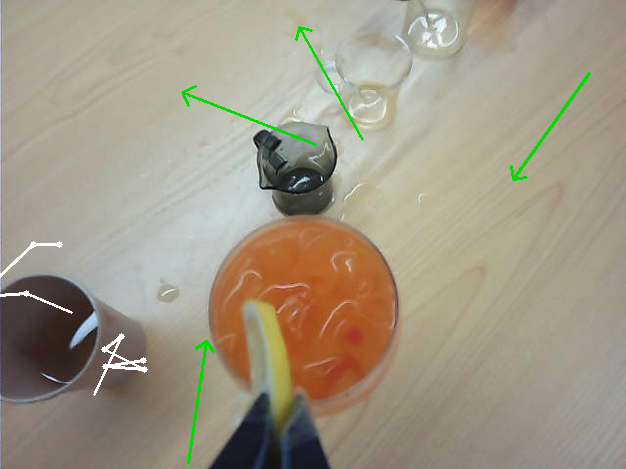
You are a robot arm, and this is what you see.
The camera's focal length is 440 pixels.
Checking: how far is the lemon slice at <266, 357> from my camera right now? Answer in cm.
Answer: approx. 11.4 cm
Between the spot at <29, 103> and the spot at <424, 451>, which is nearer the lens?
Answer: the spot at <424, 451>
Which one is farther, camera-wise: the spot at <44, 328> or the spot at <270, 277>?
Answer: the spot at <44, 328>
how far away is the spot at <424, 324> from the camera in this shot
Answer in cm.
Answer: approx. 34.3 cm
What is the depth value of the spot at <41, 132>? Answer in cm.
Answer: approx. 40.9 cm
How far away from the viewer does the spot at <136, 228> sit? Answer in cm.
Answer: approx. 37.5 cm
